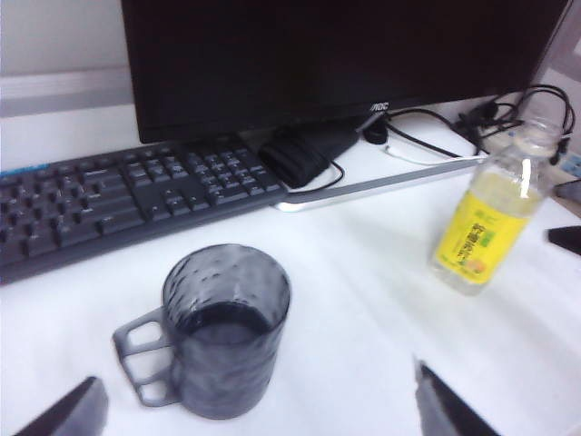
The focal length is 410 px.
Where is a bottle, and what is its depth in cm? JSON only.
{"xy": [511, 183], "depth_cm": 32.6}
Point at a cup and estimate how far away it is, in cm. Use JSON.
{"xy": [221, 317], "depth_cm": 31.5}
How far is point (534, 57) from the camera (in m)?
0.547
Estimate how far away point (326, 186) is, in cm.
48.9
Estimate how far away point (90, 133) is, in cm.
43.6
